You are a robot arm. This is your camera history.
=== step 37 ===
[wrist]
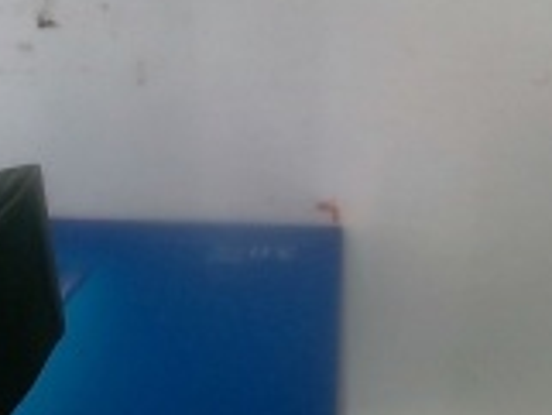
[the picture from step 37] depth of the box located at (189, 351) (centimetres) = 23
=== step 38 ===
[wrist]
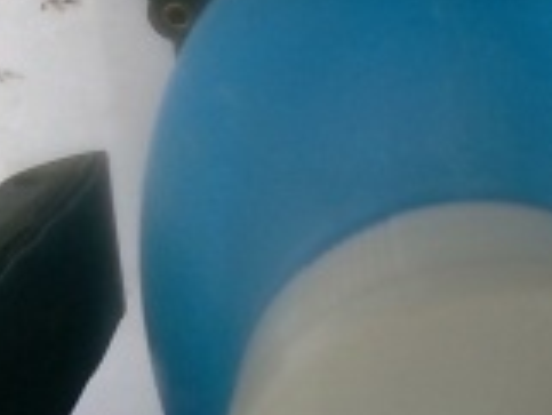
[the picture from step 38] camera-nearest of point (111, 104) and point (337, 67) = point (337, 67)
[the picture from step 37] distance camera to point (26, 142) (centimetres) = 32
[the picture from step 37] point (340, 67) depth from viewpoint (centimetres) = 29
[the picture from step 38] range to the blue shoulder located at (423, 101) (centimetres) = 7
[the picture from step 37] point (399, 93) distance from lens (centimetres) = 29
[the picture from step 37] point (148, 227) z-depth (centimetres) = 32
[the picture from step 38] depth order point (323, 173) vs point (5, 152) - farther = point (5, 152)
